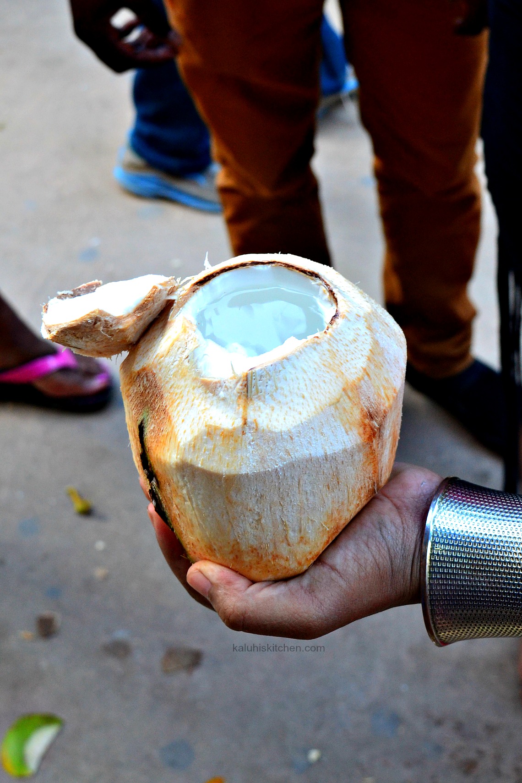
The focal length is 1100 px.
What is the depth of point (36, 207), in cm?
221.3
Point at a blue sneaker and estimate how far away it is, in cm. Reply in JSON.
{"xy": [167, 183], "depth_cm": 219.8}
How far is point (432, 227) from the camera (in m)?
1.475
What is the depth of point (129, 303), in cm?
96.0
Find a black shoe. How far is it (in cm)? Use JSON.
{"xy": [470, 401], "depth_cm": 163.4}
